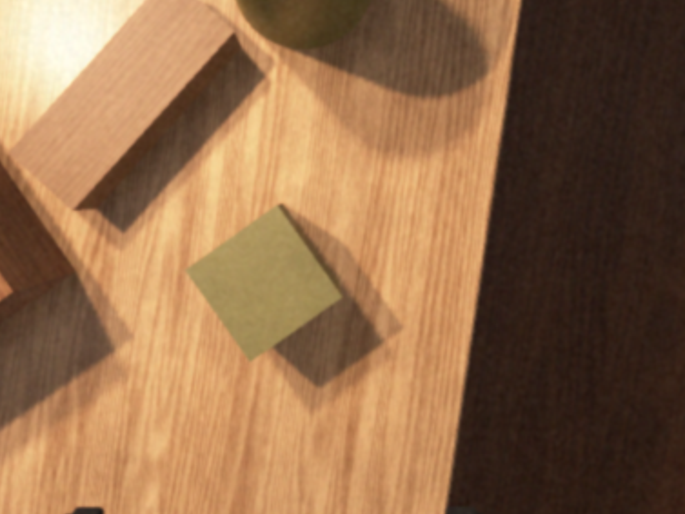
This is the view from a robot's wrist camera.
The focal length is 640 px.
(1) I want to know how far the block seen at (128,97) is from the cube seen at (266,282). Roughly is fine. Say it as you would aloud.
Solution: Thirteen centimetres.
(2) I need to know if the surface at (364,98) is closer than 90 centimetres to the camera. Write 1 for yes and 0 for no.
Solution: 1
(3) Guess how far the surface at (307,358) is from the lens. Roughly is fine. Say it as you would aloud.
Solution: Forty centimetres.
(4) Depth ordering question: the block seen at (128,97) in front of the surface at (649,187) relative to the camera? Write 1 for yes and 0 for no.
Solution: 1
(5) What distance is the cube seen at (266,282) from the camera at? Roughly is fine. Say it as you would aloud.
Solution: Thirty-four centimetres.
(6) Tell me the depth offset from the surface at (269,251) to the surface at (682,409). Roughly is fine. Say it as you would aloud.
Solution: Ninety centimetres.
(7) If you stretched a string from the surface at (649,187) straight to the surface at (682,409), how long would it be? Roughly is fine. Say it as you would aloud.
Solution: Forty-one centimetres.
